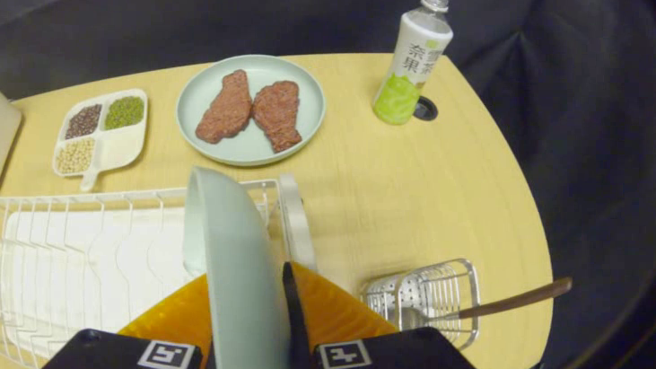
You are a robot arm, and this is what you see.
[request] nearer the camera? the dish rack located at (x=73, y=264) or point (x=194, y=45)
[reply] dish rack located at (x=73, y=264)
[request] Estimate the camera's range to point (x=135, y=177). In inches, please.
[reply] 13.0
[request] camera distance: point (x=402, y=184) less than point (x=469, y=87)?
[reply] Yes
[request] What's the straight distance from point (x=469, y=87) over to the dish rack located at (x=73, y=264)? In inches, please.
[reply] 29.4
[request] How much distance separates the camera from point (x=205, y=35)? In inches, please.
[reply] 18.3
